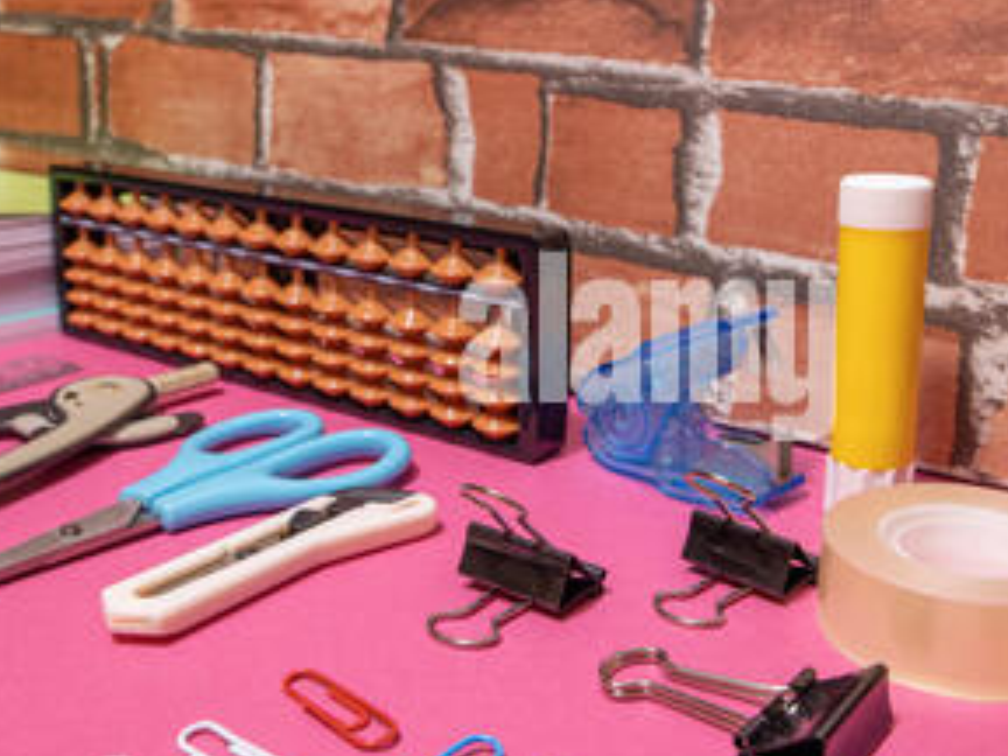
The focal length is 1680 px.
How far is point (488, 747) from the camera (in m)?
0.32
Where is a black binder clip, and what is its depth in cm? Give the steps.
Location: (785, 722)
Opposite edges: (600, 673), (880, 743)
Span in the image = sqrt((880 - 600)^2 + (743 - 673)^2) = 289 px
Physical span ≈ 5.3 cm
Distance = focal length * physical span / span in the image = 1680 * 5.3 / 289 = 30.8 cm
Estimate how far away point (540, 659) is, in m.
0.34
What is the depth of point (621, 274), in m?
0.50
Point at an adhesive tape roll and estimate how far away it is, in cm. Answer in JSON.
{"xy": [967, 589], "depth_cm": 33.3}
